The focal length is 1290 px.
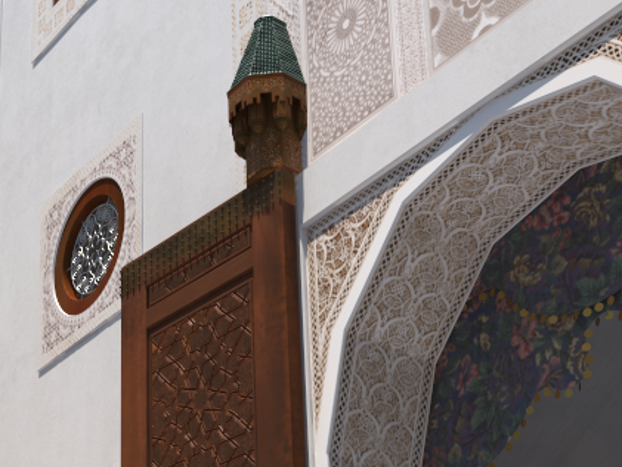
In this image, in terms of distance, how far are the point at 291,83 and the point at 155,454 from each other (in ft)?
2.88

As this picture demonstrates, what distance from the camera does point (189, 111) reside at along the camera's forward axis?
347cm

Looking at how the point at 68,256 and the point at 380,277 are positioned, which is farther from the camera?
the point at 68,256

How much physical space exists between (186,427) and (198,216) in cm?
62

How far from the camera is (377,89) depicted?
2.84 metres

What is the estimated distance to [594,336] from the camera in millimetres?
5222

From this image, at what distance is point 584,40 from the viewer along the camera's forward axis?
7.87 ft

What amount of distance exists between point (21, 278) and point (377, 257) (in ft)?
5.53

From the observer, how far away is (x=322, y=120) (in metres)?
2.97

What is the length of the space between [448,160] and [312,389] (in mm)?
533

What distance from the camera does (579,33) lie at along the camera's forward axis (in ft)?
7.87

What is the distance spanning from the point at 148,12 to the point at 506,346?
1.61 meters

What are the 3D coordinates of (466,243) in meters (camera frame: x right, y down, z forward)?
(0.32, 0.02, 2.76)

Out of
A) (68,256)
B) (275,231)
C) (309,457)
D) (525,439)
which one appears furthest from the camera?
(525,439)

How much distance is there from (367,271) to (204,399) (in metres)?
0.48

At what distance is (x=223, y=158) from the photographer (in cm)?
327

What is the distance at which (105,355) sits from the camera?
3461 mm

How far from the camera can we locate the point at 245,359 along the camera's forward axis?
110 inches

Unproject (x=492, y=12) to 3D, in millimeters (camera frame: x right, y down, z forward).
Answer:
(346, -405, 2624)

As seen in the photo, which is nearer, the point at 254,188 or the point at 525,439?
the point at 254,188

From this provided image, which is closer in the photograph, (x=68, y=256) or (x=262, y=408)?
(x=262, y=408)

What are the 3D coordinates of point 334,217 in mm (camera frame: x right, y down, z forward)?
(50, -29, 2821)

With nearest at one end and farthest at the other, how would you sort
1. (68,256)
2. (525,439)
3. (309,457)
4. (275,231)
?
(309,457), (275,231), (68,256), (525,439)
